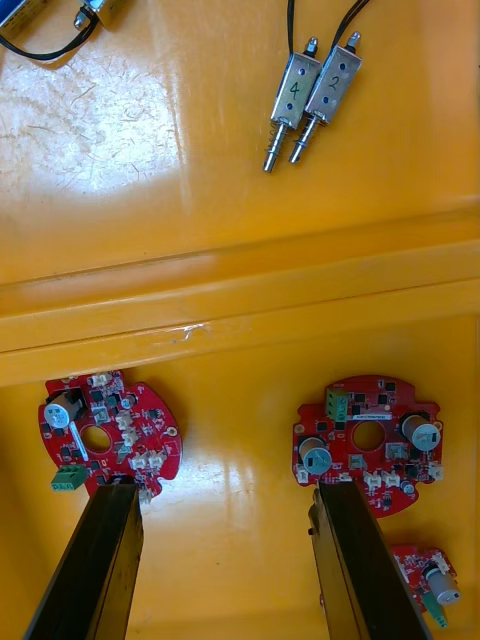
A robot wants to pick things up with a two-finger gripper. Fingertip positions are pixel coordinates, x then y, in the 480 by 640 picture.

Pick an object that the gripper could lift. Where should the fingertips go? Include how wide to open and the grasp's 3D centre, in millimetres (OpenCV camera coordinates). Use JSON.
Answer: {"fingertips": [[251, 89], [343, 139]], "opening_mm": 51, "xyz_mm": [33, -96, 191]}

